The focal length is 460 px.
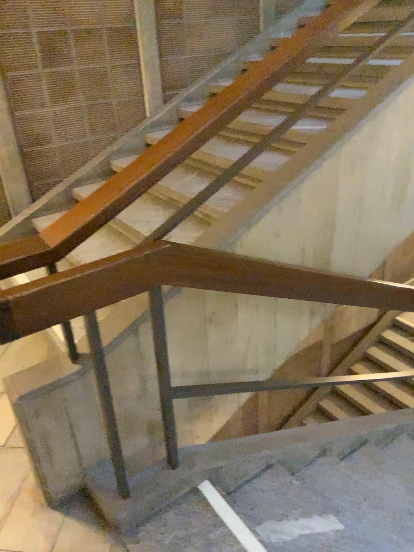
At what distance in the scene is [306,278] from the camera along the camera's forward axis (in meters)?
1.61

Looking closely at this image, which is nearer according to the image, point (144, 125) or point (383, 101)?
point (383, 101)

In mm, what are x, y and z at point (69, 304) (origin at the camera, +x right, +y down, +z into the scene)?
(-336, 83, 1121)

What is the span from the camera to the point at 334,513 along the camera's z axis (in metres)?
1.78

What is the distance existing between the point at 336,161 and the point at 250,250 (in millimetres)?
514

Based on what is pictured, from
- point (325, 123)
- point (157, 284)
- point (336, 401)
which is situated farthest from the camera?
point (325, 123)

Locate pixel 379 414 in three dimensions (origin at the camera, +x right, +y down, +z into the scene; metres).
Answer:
(0.92, 0.76, 2.42)

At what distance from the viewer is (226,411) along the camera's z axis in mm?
1980

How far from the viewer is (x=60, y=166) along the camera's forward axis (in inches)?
136

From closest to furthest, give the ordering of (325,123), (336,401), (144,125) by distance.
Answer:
(336,401), (325,123), (144,125)

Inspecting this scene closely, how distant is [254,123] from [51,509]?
2470 millimetres

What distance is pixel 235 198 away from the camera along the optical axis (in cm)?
261

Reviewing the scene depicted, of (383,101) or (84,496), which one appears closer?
(84,496)

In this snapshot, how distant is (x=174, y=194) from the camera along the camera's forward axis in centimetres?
296

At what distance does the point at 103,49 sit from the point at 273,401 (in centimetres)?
274

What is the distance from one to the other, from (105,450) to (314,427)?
1.00m

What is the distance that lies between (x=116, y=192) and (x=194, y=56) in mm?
2919

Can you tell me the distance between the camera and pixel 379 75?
249 centimetres

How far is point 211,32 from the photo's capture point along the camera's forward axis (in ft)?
12.6

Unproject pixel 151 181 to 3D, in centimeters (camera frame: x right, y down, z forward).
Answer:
(-16, -26, 136)

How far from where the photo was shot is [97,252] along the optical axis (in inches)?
110

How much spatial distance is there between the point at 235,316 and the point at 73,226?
0.75 meters

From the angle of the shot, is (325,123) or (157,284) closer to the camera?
(157,284)
